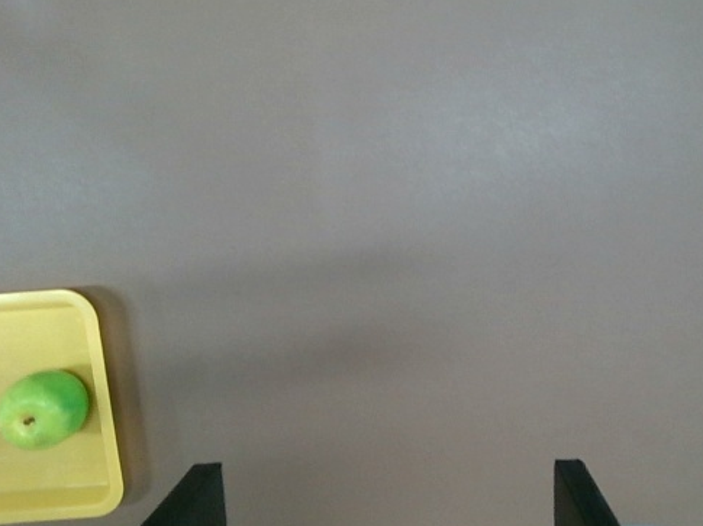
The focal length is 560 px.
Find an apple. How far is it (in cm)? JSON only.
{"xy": [41, 410], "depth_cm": 57.2}
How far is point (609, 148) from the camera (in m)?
0.607
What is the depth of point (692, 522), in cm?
66.8
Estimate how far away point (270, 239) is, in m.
0.618
